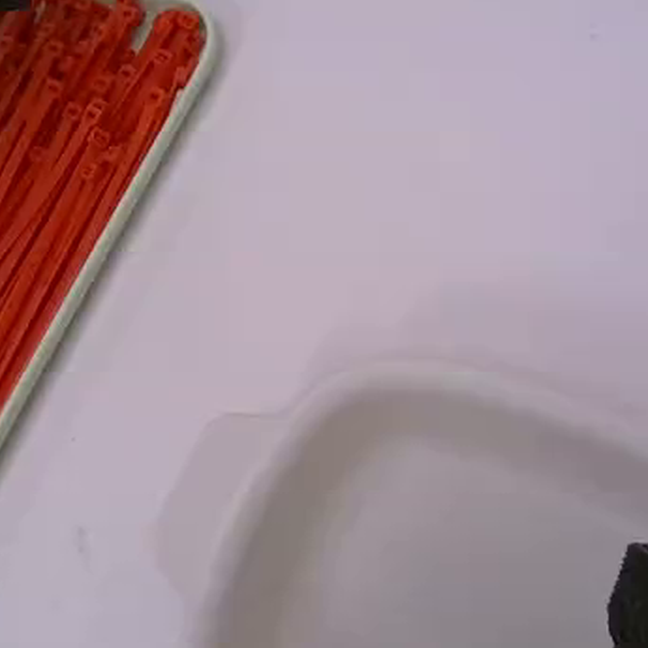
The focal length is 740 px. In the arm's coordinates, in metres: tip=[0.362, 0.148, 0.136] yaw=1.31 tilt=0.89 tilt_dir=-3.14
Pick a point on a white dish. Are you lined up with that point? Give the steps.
White dish: pixel (447, 385)
Where the gripper would land, going straight down: (425, 610)
Offset right in the picture: about 0.017 m
Offset up in the picture: about 0.066 m
Picture right, in the arm's axes = (cos(yaw), sin(yaw)) = (cos(1.31), sin(1.31)) = (0.258, 0.966)
Picture up, in the arm's axes = (-sin(yaw), cos(yaw)) = (-0.966, 0.258)
Move = offset right * picture right + offset up * picture up = 0.017 * (0.258, 0.966) + 0.066 * (-0.966, 0.258) = (-0.059, 0.033) m
New position = tip + move = (0.362, 0.148) + (-0.059, 0.033) = (0.303, 0.181) m
Distance to move = sqrt((-0.059)^2 + 0.033^2) = 0.068 m
Lined up (within 0.02 m)? 0.068 >= 0.02, so no
